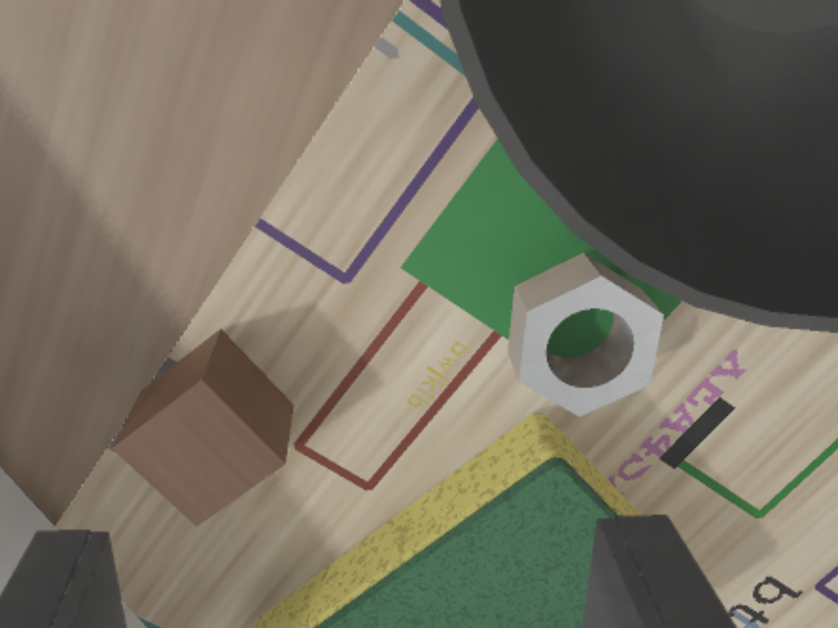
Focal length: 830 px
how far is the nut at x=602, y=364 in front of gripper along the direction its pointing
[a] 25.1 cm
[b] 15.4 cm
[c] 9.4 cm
[c] 9.4 cm
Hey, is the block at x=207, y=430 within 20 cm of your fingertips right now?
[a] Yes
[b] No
[a] Yes
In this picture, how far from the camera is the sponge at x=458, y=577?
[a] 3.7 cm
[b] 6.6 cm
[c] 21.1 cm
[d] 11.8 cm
[c] 21.1 cm
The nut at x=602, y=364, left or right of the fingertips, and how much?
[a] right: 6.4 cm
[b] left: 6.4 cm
[a] right: 6.4 cm
